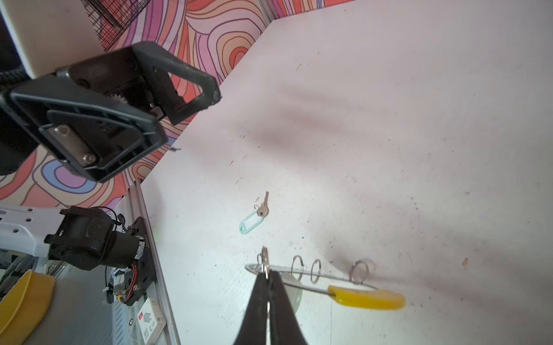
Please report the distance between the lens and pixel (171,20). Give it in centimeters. 57.0 cm.
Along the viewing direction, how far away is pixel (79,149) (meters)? 0.126 m.
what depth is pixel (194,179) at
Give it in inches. 18.1 in.
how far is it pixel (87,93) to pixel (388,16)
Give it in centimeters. 49.2 cm.
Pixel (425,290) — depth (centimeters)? 16.9 cm.
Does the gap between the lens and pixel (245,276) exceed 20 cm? Yes.
